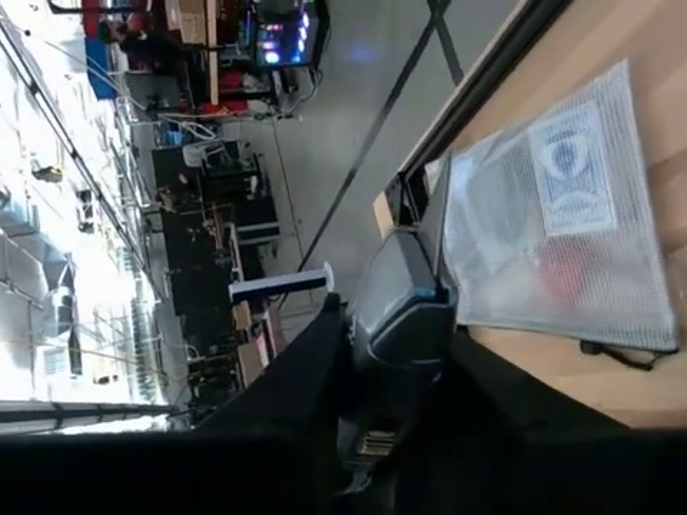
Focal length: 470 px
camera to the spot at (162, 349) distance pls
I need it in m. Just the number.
4.972
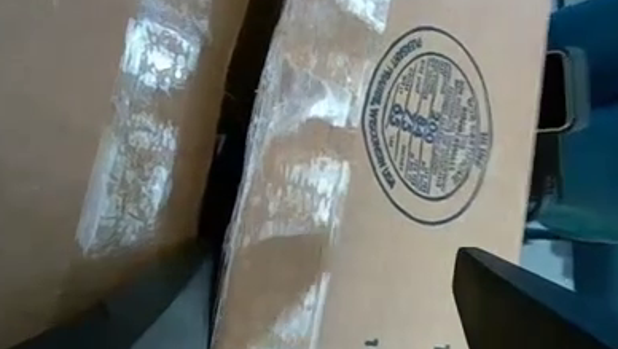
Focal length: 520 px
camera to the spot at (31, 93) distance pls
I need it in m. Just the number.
0.086
